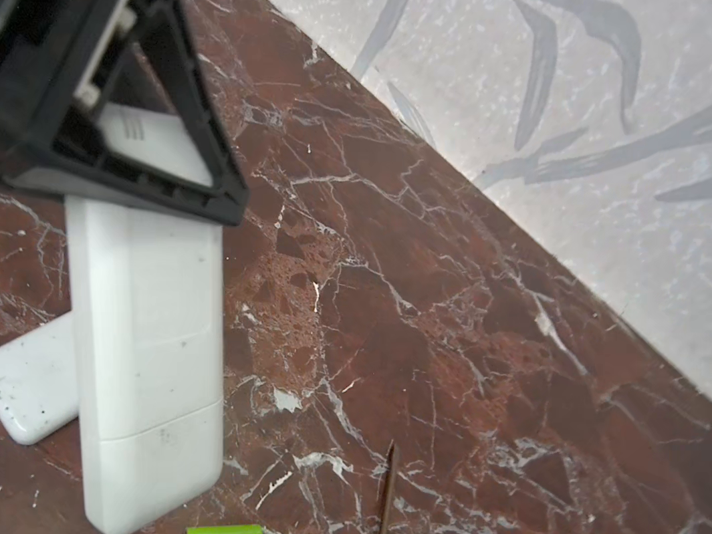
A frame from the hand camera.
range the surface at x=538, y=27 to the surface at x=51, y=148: 0.538m
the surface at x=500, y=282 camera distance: 0.497m
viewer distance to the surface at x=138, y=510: 0.131m
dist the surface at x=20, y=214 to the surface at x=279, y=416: 0.221m
